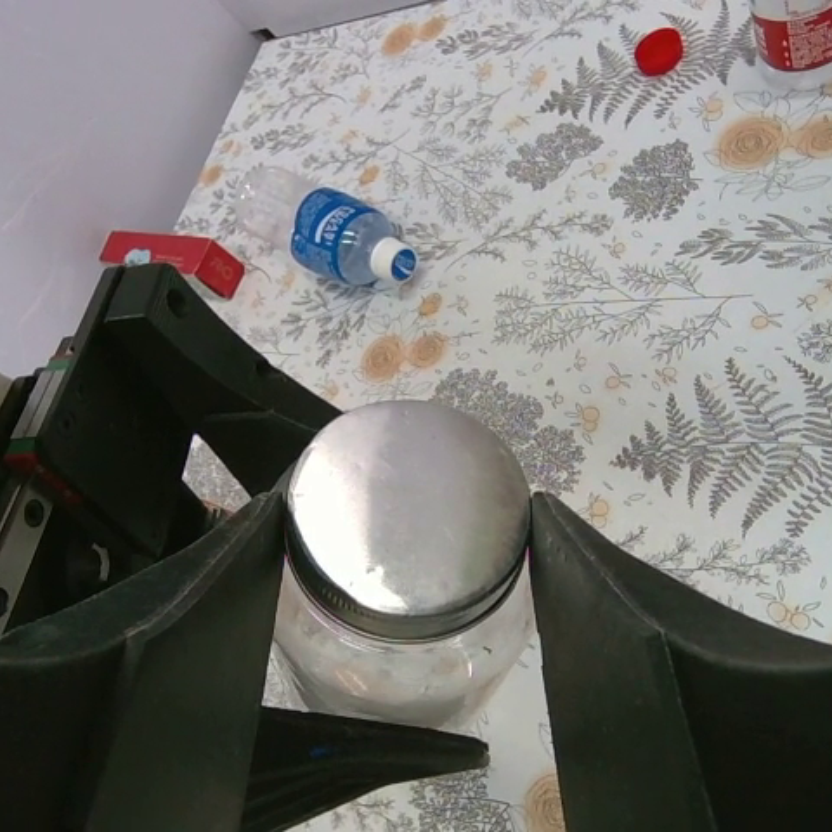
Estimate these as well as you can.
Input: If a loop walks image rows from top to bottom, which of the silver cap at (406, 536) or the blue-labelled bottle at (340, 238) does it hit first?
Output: The blue-labelled bottle
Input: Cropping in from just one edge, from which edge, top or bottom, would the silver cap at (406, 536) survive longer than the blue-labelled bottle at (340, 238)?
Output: Top
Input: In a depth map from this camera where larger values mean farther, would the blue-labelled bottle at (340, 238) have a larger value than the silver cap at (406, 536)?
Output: Yes
